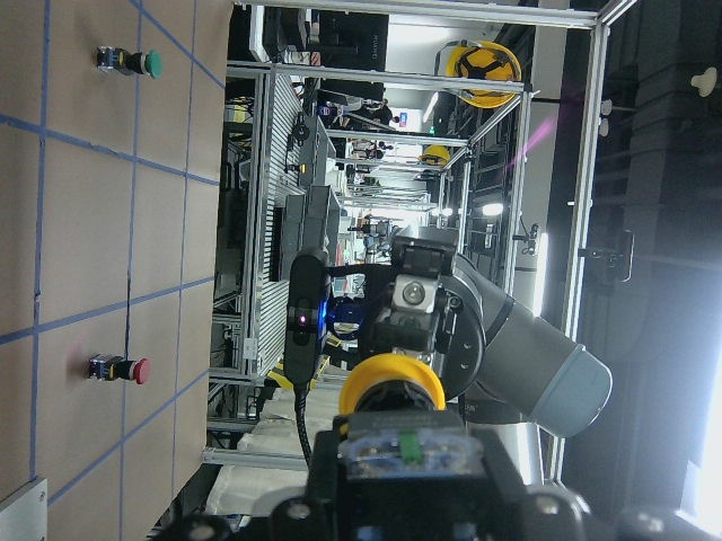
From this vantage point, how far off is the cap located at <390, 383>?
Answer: 0.176m
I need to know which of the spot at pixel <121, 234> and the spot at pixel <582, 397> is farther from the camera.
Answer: the spot at pixel <121, 234>
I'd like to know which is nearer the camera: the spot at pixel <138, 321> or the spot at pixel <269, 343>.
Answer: the spot at pixel <138, 321>
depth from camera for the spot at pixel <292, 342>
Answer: 0.334m
